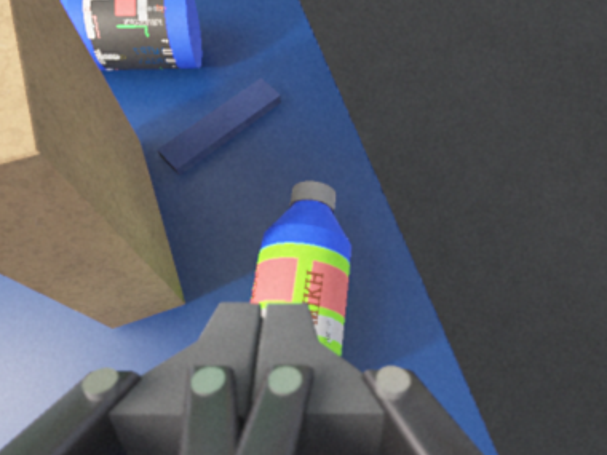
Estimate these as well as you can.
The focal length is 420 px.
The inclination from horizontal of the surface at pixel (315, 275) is 17°.
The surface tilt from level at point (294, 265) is 9°.
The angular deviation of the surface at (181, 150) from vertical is 90°.
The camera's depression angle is 65°.
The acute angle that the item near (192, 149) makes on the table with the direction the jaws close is 44°.
